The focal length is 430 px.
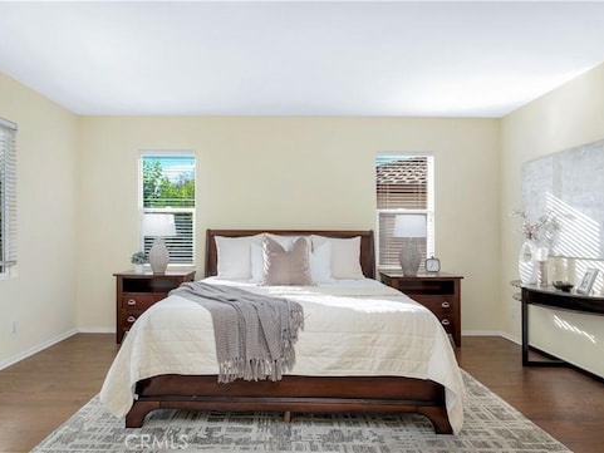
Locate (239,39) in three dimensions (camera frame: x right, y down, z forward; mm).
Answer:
(-458, -1356, 3114)

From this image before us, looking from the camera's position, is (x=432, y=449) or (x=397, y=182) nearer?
(x=432, y=449)

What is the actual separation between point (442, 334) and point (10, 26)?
3510 mm

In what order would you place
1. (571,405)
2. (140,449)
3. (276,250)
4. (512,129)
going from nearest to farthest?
(140,449), (571,405), (276,250), (512,129)

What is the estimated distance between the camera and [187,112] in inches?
193

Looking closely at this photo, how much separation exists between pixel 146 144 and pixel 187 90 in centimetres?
121

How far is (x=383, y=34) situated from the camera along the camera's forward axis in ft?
10.1

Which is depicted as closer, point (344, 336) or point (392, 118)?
point (344, 336)

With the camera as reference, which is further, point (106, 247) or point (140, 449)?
point (106, 247)

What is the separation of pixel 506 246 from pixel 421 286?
1.14 meters

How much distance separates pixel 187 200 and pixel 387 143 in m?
2.48

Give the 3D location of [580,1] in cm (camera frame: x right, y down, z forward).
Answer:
(168, -136, 270)

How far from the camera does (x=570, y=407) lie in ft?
10.0

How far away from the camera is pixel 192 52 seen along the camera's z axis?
10.9ft

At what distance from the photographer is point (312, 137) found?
5148 millimetres

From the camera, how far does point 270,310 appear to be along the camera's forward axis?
108 inches

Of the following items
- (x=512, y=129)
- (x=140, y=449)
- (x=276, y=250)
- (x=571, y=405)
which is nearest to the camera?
(x=140, y=449)

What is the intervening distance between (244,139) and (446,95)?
7.43 feet

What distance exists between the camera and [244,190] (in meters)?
5.10

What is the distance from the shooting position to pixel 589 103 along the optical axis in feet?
12.5

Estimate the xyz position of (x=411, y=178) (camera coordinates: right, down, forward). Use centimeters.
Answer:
(132, -58, 531)

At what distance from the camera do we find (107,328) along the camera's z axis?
502cm

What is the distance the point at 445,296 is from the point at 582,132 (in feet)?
6.52
